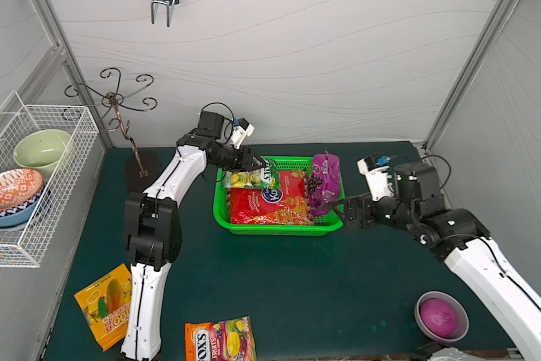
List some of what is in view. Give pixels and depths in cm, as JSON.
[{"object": "blue bowl", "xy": [17, 214], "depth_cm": 58.2}, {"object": "copper wire stand", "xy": [111, 100], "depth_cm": 90.4}, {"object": "orange Fox's candy bag", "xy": [213, 348], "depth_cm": 78.1}, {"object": "orange patterned bowl", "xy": [0, 190], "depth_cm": 64.2}]
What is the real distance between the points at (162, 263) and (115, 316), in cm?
29.3
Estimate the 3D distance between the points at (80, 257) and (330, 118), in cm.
91.5
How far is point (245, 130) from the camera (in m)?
0.927
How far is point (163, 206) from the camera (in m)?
0.599
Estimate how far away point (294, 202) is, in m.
0.972
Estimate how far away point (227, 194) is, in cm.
101.7
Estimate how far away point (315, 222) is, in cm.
93.7
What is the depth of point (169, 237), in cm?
60.2
